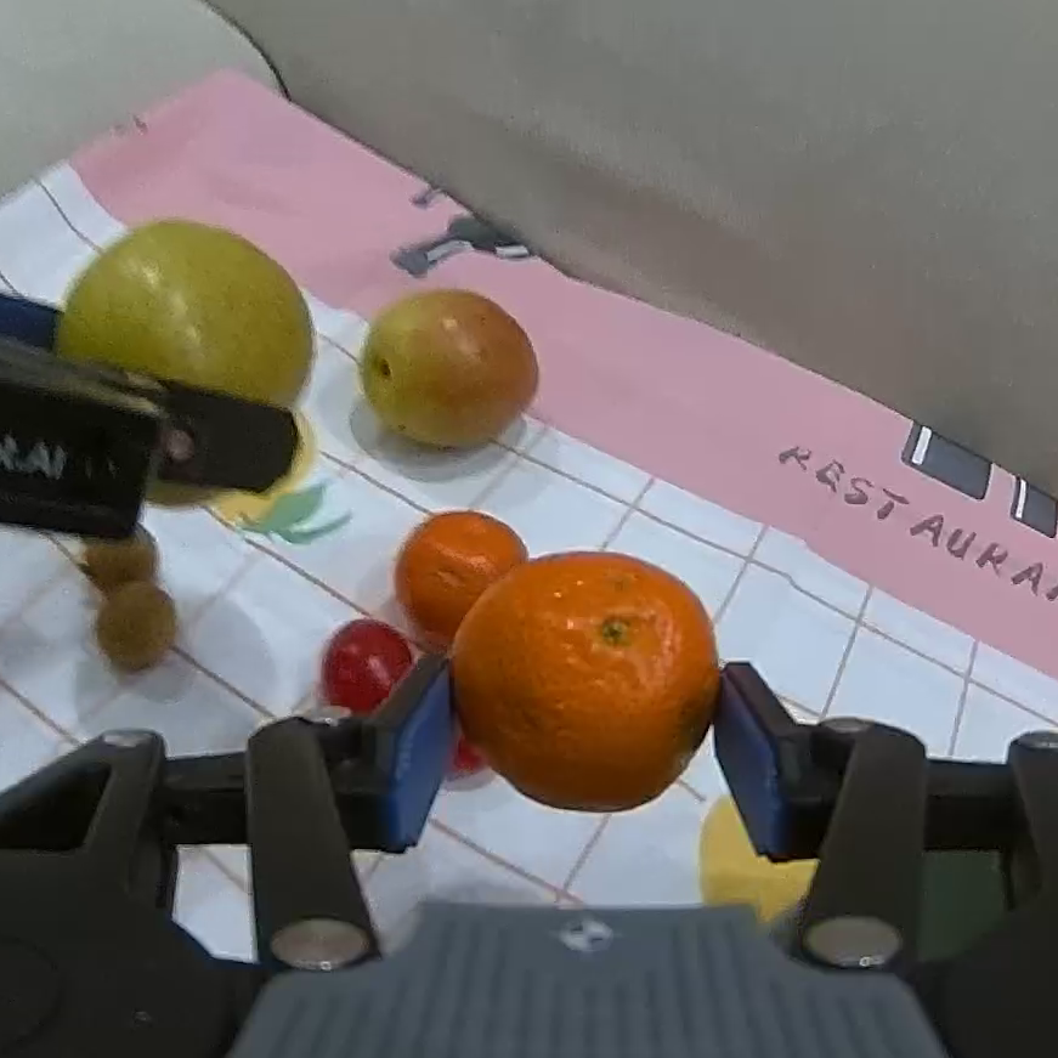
the mandarin real width:
40 millimeters
the pink-bordered checked cloth vs the mandarin closest:
the mandarin
the beige sofa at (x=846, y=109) z-depth:
409 millimeters
